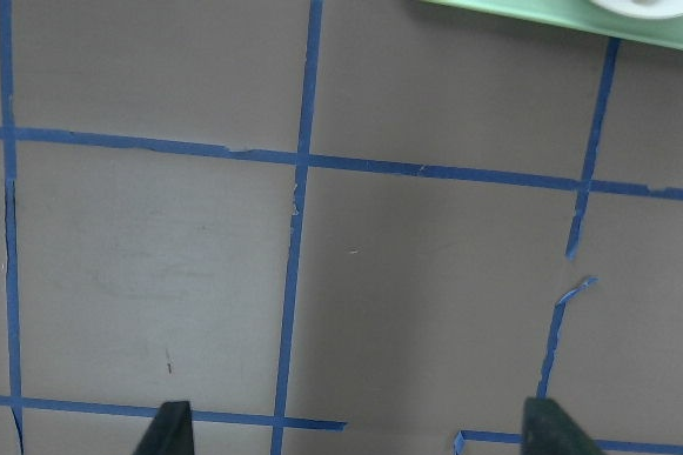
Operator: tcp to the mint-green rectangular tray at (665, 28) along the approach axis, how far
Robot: 32.2 cm more.
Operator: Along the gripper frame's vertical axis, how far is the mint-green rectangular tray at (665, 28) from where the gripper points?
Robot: It's 17.7 cm up in the gripper's frame.
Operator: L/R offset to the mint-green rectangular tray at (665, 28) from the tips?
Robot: Roughly 25.8 cm right.
